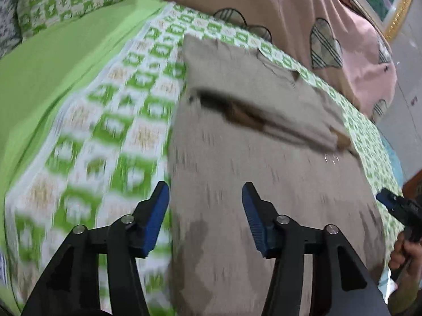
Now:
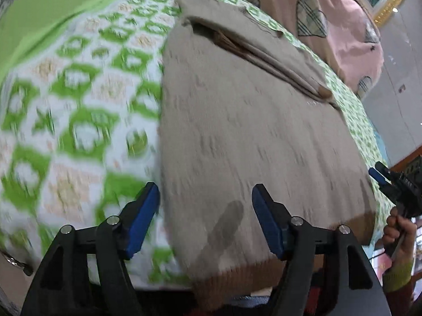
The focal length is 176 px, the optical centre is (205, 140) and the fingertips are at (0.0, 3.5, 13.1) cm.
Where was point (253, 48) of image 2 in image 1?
[270, 117]
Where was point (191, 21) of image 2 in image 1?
[198, 93]
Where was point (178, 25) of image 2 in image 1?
[184, 100]
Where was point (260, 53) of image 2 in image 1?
[278, 122]
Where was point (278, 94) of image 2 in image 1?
[296, 169]
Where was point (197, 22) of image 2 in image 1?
[205, 94]
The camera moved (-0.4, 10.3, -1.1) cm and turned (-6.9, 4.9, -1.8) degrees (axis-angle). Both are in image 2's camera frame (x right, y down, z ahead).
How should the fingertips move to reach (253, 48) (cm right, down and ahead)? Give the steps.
Same point in image 1: (270, 117)
Lens distortion: too large to triangulate
Depth by eye ≈ 27.7 cm
Right of the camera ≈ 8.7 cm
Down from the camera ≈ -16.7 cm
From the fingertips = (right, down, depth) - fingertips = (8.7, -16.7, 27.7) - (0.0, 3.5, 13.1) = (8.7, -20.2, 14.6) cm
Between the fingers? no
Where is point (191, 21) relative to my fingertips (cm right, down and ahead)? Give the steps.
Same point in image 1: (198, 93)
Lens distortion: too large to triangulate
Depth by eye ≈ 24.3 cm
Right of the camera ≈ -2.3 cm
Down from the camera ≈ -20.0 cm
From the fingertips = (right, down, depth) - fingertips = (-2.3, -20.0, 24.3) - (0.0, 3.5, 13.1) = (-2.3, -23.5, 11.2) cm
Between the fingers? no
